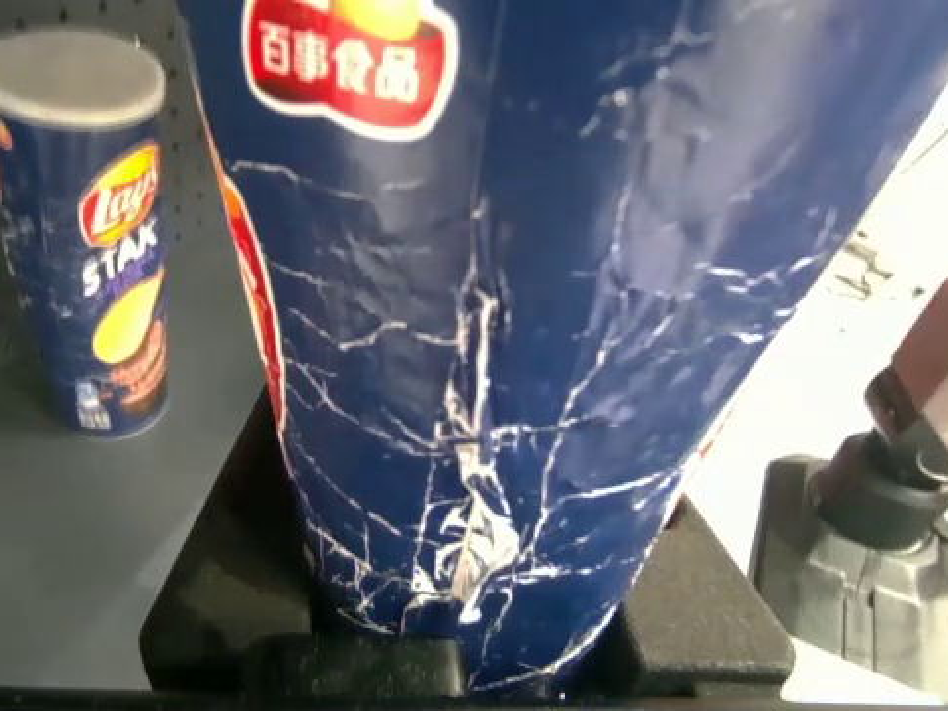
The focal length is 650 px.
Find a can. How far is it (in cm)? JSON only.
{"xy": [66, 79], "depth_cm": 24.5}
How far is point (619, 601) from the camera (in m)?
0.071
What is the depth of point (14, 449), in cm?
35.0
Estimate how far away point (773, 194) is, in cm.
4.2
